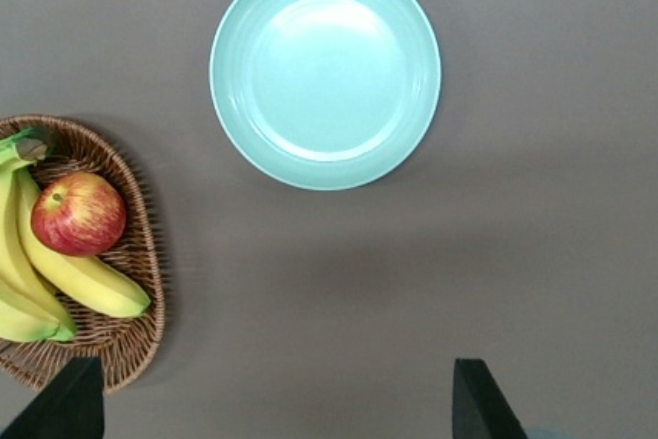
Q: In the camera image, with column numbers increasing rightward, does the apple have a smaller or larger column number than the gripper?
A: smaller
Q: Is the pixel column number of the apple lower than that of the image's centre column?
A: yes
